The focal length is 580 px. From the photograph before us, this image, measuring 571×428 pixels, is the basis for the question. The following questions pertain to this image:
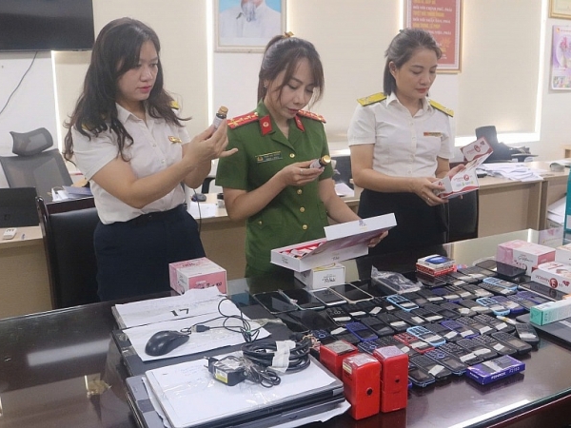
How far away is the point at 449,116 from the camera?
2221mm

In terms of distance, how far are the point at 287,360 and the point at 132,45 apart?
3.27ft

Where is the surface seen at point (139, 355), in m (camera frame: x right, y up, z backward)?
(-0.26, -0.26, -1.07)

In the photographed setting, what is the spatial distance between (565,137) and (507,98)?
38.0 inches

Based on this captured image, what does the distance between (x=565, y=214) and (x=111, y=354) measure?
5.20 ft

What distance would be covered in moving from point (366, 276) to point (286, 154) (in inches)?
17.9

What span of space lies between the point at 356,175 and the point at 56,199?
1.11m

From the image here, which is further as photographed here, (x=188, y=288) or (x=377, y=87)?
(x=377, y=87)

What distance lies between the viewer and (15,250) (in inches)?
90.2

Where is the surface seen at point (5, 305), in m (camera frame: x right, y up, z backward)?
(-1.08, -0.36, -2.32)

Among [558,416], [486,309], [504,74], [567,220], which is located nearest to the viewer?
[558,416]

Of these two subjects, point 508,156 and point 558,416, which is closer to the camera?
point 558,416

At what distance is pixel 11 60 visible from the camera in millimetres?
3868

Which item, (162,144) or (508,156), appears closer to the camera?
(162,144)

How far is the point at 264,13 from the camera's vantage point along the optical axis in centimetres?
443

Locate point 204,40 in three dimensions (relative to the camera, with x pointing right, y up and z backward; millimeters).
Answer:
(-596, 1278, -4343)

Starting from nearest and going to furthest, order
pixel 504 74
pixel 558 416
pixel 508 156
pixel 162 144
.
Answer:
pixel 558 416 → pixel 162 144 → pixel 508 156 → pixel 504 74

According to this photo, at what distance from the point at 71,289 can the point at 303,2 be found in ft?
11.0

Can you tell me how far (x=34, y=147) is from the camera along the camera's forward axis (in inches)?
144

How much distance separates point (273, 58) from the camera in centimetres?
165

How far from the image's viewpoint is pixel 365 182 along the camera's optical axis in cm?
208

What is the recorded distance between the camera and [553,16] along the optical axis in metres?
5.69

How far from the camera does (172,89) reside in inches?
171
